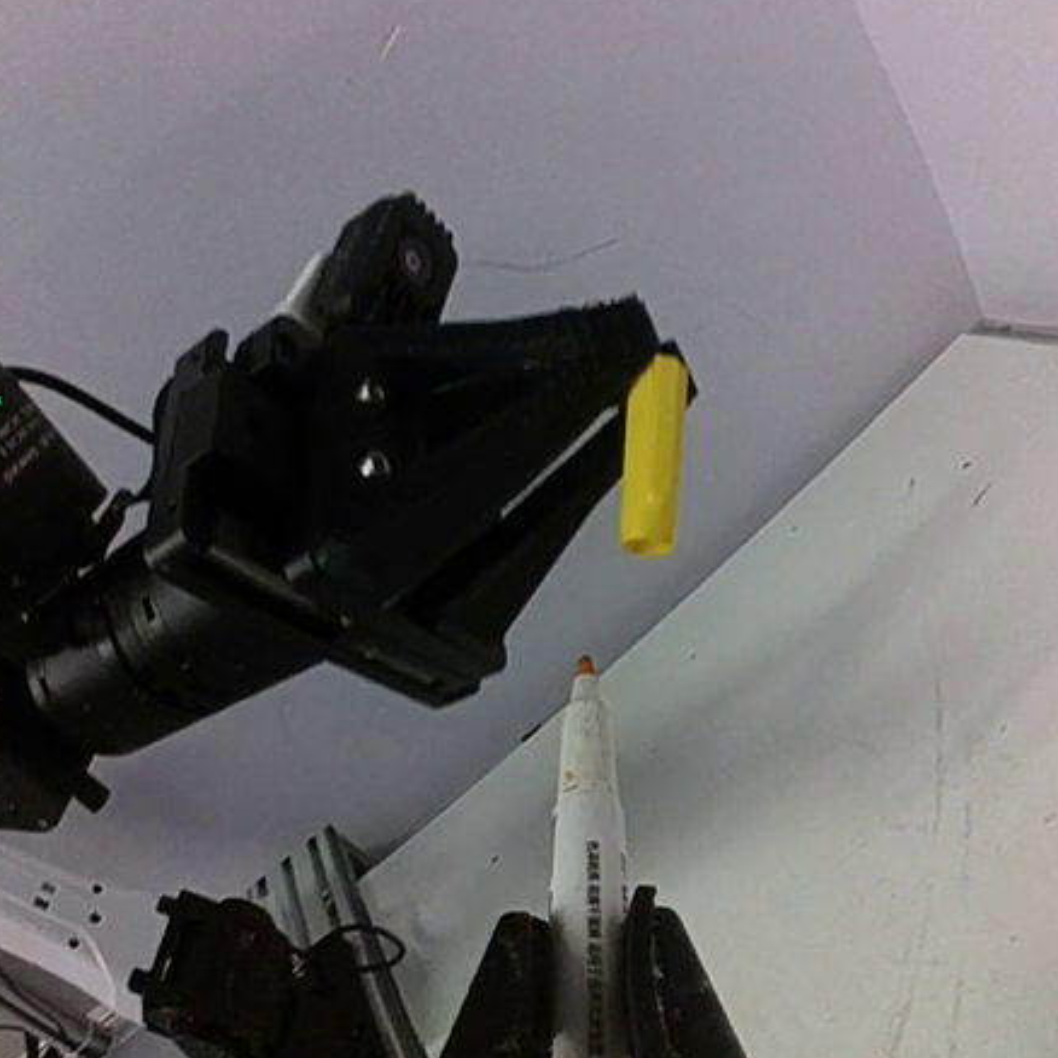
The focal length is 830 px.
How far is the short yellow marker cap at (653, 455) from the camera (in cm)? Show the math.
True span ≈ 4.1 cm
Edge pixels: (647, 557), (660, 357)
Span in pixels = √((660 − 647)² + (557 − 357)²) = 200 px
Depth = focal length × true span ÷ span in pixels = 830 × 4.1 ÷ 200 = 17.0 cm
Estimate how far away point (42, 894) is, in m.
0.335
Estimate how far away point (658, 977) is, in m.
0.075
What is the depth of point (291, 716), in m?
0.555
